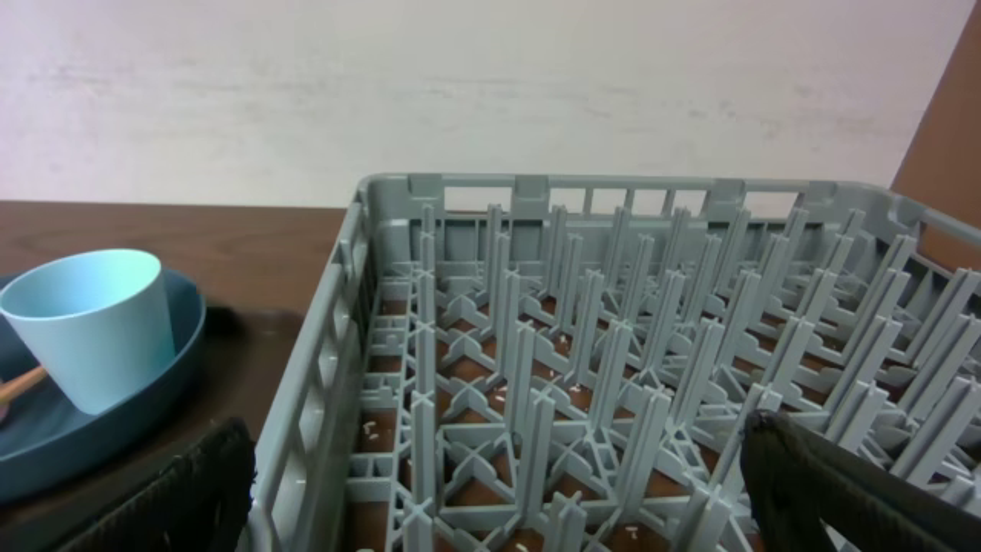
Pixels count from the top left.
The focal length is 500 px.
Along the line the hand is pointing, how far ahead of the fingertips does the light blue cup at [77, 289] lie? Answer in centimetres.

19.8 centimetres.

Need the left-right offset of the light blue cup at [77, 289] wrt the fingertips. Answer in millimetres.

Left by 253 millimetres.

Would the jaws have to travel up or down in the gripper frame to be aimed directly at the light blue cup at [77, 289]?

Down.

